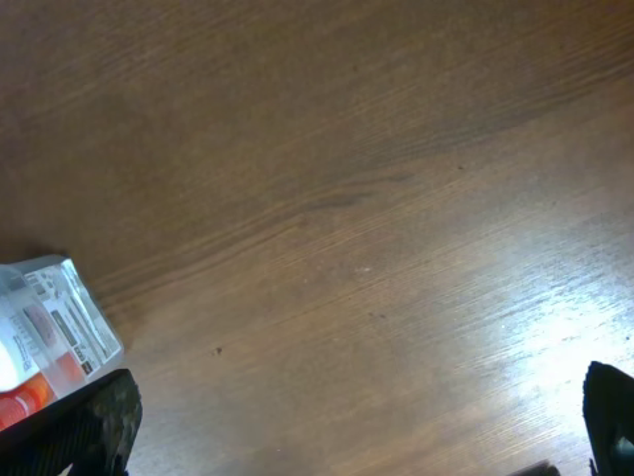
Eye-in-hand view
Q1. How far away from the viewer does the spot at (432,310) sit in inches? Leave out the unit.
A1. 15.1

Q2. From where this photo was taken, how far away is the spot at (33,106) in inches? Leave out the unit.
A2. 14.7

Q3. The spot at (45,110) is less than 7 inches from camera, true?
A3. No.

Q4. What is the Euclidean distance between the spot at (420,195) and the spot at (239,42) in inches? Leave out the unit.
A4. 7.8

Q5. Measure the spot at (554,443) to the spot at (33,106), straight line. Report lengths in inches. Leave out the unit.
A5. 22.2

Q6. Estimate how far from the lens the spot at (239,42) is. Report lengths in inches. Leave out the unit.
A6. 14.0

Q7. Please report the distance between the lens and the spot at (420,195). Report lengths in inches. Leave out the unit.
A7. 14.5

